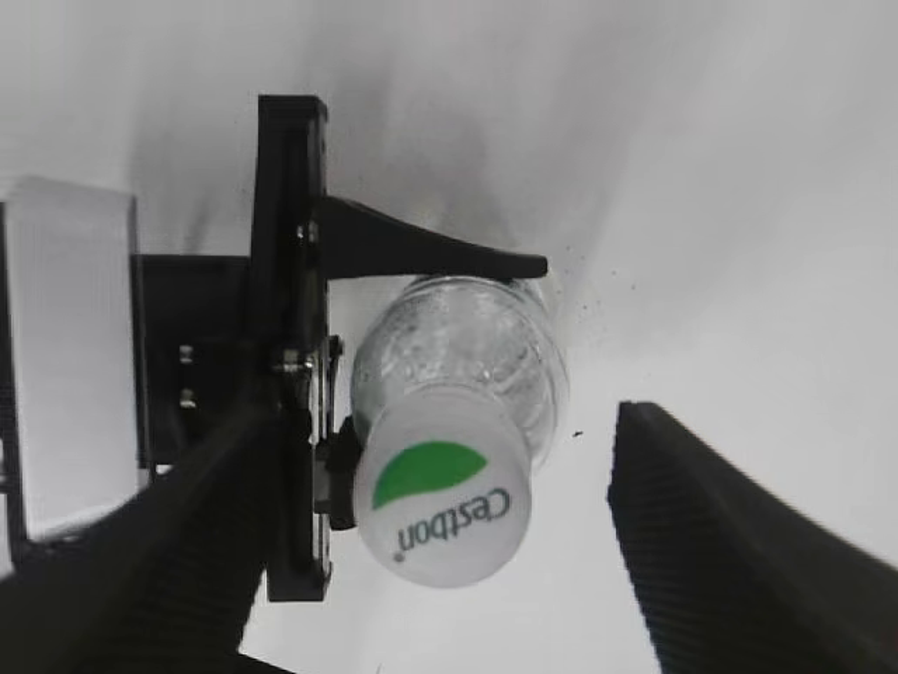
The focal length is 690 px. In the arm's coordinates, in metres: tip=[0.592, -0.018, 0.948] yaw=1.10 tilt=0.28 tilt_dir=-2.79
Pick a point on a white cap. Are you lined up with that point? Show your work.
White cap: at (441, 499)
Going straight down, the gripper lands at: (445, 456)
Gap right in the picture ≈ 0.000 m
Gap up in the picture ≈ -0.006 m
Picture right, in the arm's axes = (cos(yaw), sin(yaw)) = (cos(1.10), sin(1.10)) = (0.454, 0.891)
Picture up, in the arm's axes = (-sin(yaw), cos(yaw)) = (-0.891, 0.454)
Move = gap right × picture right + gap up × picture up = 0.000 × (0.454, 0.891) + (-0.006) × (-0.891, 0.454) = (0.005, -0.003) m
Goal = tip + move = (0.592, -0.018) + (0.005, -0.003) = (0.597, -0.021) m
Distance to move = √(0.005² + (-0.003)²) = 0.006 m
Lined up (within 0.02 m)? 0.006 < 0.02, so yes
